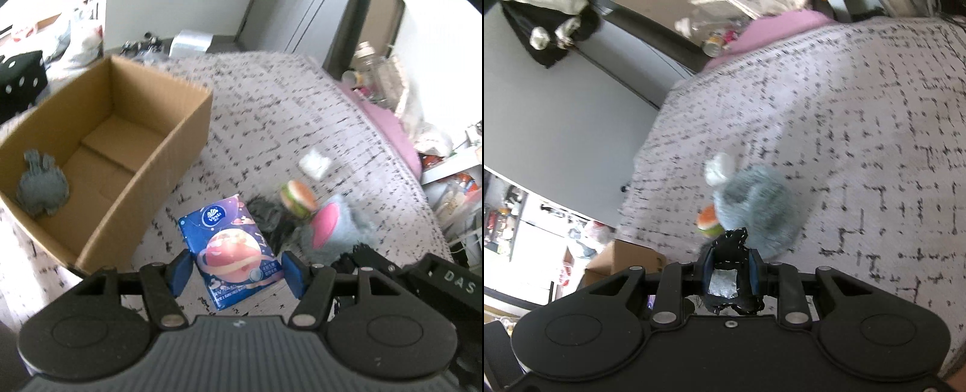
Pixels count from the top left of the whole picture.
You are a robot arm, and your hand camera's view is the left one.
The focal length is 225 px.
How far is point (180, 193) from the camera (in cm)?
24.8
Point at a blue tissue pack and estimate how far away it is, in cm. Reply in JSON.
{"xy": [232, 252], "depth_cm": 12.9}
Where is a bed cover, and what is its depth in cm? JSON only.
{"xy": [286, 105], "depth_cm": 37.0}
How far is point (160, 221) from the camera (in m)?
0.228
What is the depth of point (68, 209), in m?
0.193
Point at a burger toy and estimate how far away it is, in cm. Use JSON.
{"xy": [298, 197], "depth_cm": 23.9}
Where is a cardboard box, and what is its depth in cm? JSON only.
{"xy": [169, 151], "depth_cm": 16.2}
